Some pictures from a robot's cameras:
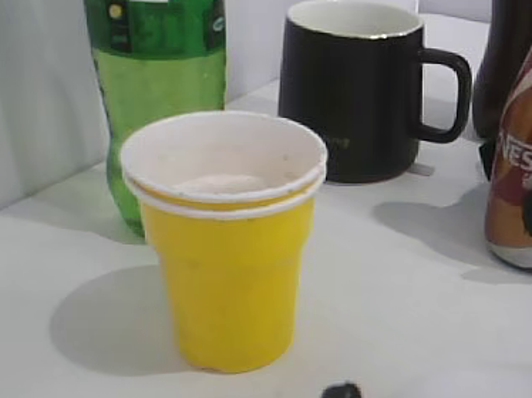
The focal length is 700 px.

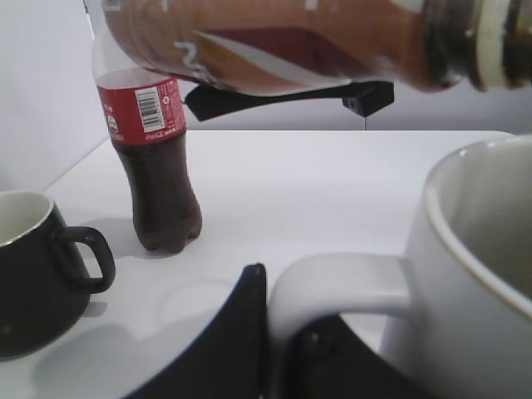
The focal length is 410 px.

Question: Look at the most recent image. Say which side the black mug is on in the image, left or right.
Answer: left

